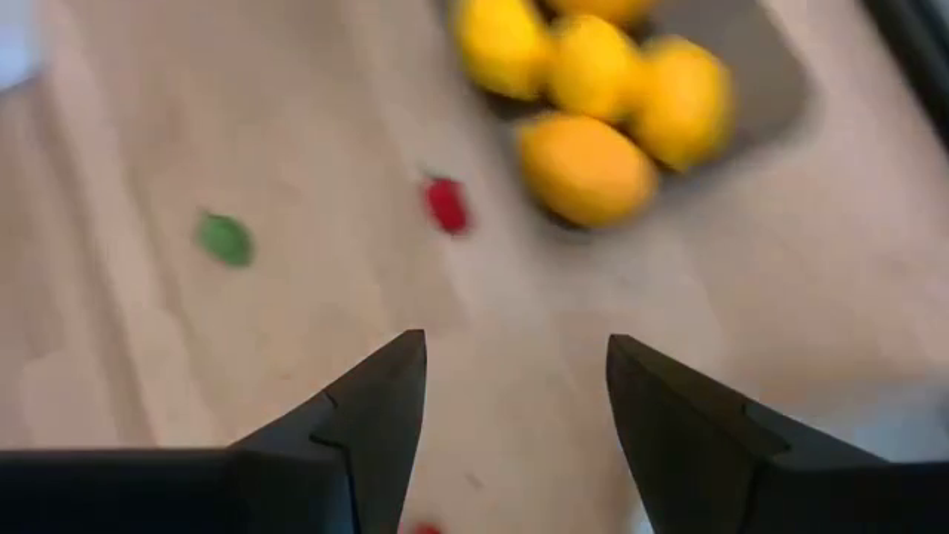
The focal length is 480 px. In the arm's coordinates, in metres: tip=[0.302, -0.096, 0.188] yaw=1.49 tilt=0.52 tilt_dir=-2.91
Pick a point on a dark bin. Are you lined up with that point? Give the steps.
Dark bin: at (771, 104)
Where the gripper would land: (547, 342)
Gap right in the picture ≈ 0.118 m
Gap up in the picture ≈ 0.122 m
Picture right, in the arm's axes = (cos(yaw), sin(yaw)) = (cos(1.49), sin(1.49)) = (0.081, 0.997)
Picture up, in the arm's axes = (-sin(yaw), cos(yaw)) = (-0.997, 0.081)
Move = gap right × picture right + gap up × picture up = 0.118 × (0.081, 0.997) + 0.122 × (-0.997, 0.081) = (-0.112, 0.128) m
New position = tip + move = (0.302, -0.096) + (-0.112, 0.128) = (0.190, 0.032) m
Distance to move = √((-0.112)² + 0.128²) = 0.170 m
Lined up (within 0.02 m)? 0.170 ≥ 0.02, so no
